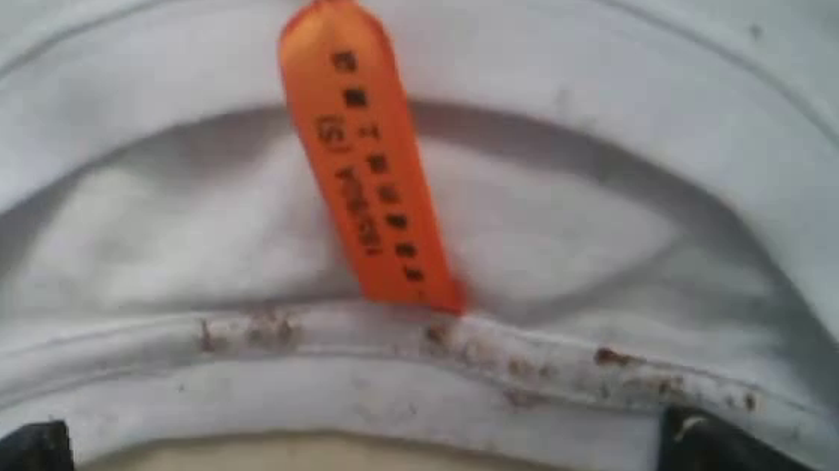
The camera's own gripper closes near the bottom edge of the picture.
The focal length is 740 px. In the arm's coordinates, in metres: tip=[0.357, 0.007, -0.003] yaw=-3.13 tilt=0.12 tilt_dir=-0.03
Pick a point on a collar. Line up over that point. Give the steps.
Collar: at (329, 380)
Where the gripper would land: (373, 425)
Offset right in the image ≈ -0.008 m
Offset up in the image ≈ 0.009 m
Image right, in the arm's axes = (cos(yaw), sin(yaw)) = (cos(-3.13), sin(-3.13)) = (-1.000, -0.012)
Image up, in the arm's axes = (-sin(yaw), cos(yaw)) = (0.012, -1.000)
Move = offset right * image right + offset up * image up = -0.008 * (-1.000, -0.012) + 0.009 * (0.012, -1.000) = (0.008, -0.009) m
Goal = tip + move = (0.357, 0.007) + (0.008, -0.009) = (0.365, -0.002) m
Distance to move = sqrt(0.008^2 + (-0.009)^2) = 0.012 m
Already lined up (within 0.02 m)? 0.012 < 0.02, so yes
